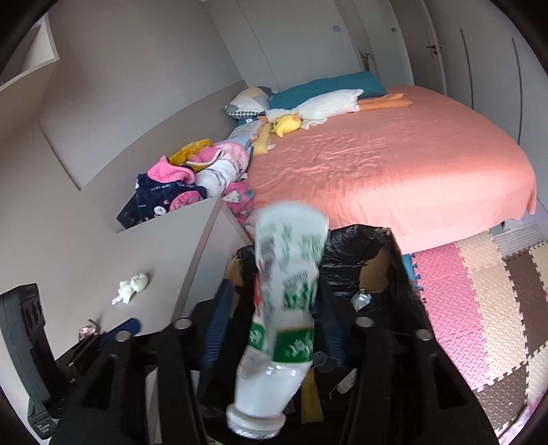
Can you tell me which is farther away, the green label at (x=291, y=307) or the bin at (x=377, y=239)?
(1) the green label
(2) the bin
(2)
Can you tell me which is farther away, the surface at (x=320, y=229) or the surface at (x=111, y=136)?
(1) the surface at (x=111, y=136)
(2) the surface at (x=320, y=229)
(1)
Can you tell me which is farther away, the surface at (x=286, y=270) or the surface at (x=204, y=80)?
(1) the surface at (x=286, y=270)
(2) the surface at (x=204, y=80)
(2)
